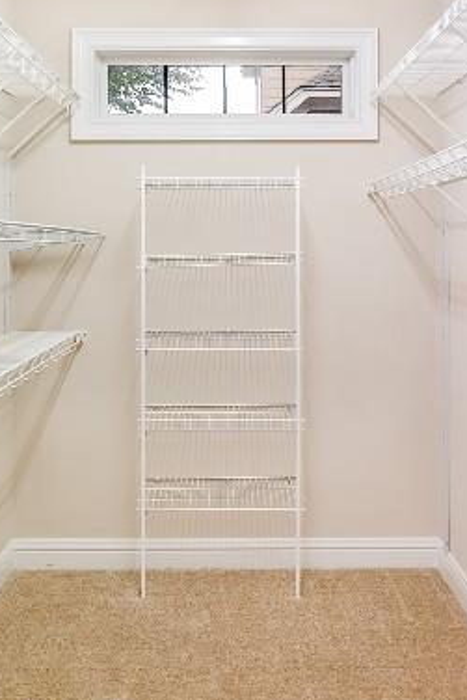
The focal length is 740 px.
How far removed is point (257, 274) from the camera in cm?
296

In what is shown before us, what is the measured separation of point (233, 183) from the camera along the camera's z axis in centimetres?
285

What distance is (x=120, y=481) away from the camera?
307 centimetres

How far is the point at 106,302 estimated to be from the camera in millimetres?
2969

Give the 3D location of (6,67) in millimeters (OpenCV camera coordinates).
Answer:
(-764, -945, 2336)

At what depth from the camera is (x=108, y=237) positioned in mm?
2937

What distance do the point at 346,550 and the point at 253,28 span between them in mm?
2096

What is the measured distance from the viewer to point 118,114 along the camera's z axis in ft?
9.53

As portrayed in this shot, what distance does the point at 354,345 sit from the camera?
3.01 meters

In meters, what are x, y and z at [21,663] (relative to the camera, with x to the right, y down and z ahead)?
(-0.65, 0.93, 2.42)

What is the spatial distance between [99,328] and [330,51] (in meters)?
1.46

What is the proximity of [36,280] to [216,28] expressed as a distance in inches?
48.8

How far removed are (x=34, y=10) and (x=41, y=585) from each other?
2229mm

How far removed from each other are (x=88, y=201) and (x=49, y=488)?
3.80 ft

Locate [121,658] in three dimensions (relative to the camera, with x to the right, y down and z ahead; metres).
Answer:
(-0.35, 0.92, 2.46)

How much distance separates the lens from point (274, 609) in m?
2.78

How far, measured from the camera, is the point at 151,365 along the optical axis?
3.00 metres

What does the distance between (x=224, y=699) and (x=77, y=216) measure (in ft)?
5.71
